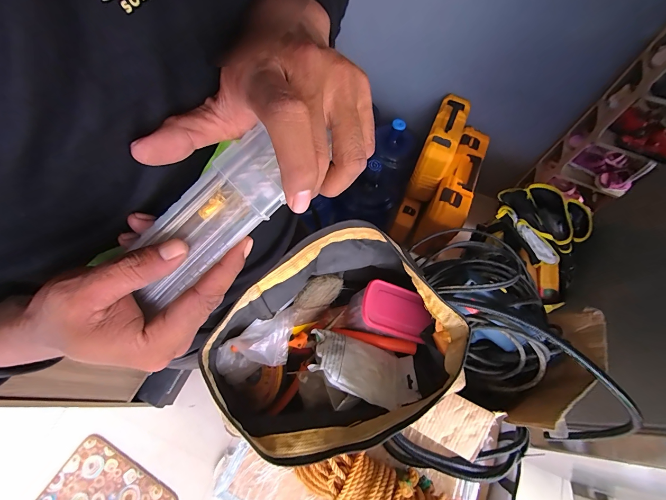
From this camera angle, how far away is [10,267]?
0.198 m

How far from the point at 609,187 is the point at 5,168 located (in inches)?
56.65

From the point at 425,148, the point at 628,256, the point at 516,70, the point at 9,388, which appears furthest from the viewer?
the point at 516,70

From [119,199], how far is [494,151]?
1724 millimetres

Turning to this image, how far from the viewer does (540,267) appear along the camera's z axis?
2.828 ft

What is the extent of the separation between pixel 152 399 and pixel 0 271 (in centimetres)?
95.0

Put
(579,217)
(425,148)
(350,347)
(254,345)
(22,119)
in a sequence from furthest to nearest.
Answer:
(425,148) → (579,217) → (350,347) → (254,345) → (22,119)

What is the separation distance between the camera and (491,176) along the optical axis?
155.1cm

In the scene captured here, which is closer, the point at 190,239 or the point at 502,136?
the point at 190,239

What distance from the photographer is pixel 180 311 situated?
192 mm

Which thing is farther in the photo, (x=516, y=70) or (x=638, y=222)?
(x=516, y=70)

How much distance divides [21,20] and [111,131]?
2.22 inches

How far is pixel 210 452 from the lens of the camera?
3.657 feet

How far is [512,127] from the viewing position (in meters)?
1.490

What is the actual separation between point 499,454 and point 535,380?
0.273 metres

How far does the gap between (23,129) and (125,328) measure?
11.2 centimetres

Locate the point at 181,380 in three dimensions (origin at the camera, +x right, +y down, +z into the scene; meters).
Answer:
(-0.536, 0.462, 1.084)

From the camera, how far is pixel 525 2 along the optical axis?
1355mm

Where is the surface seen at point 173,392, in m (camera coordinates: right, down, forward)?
(-0.540, 0.480, 1.034)

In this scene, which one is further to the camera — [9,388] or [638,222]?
[638,222]

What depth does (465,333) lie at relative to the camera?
0.411 m

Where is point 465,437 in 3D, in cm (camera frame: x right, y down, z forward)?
(23.2, 32.8, 53.7)

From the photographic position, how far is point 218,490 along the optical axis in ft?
1.981
